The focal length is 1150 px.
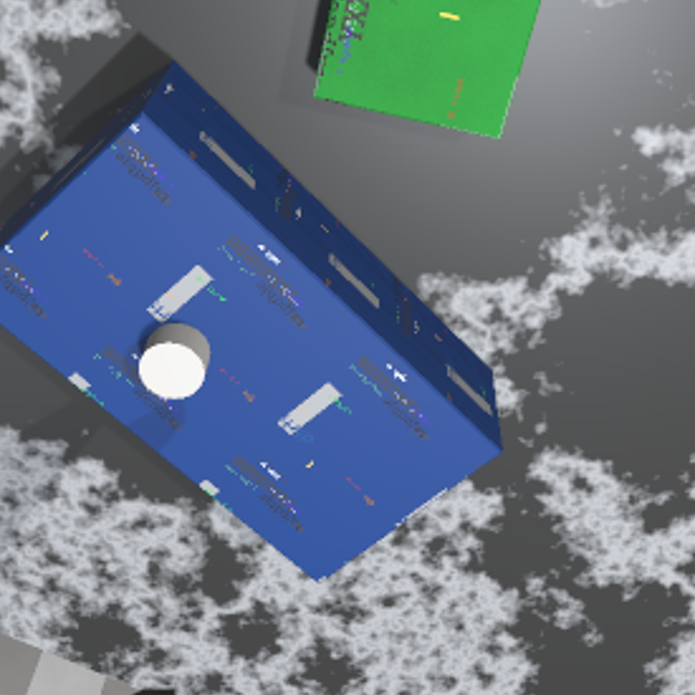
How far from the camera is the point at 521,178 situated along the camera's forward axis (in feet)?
1.20

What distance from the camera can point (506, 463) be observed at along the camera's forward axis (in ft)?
1.38

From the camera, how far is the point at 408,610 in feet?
1.51

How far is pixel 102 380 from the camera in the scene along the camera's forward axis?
351mm

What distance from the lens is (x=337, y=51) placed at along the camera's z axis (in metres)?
0.32

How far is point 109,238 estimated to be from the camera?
32.6 centimetres

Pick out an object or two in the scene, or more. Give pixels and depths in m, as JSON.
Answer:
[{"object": "cap", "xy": [175, 360], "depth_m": 0.332}, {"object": "box", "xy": [279, 317], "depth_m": 0.337}]

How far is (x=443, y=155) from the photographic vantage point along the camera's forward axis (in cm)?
36.1
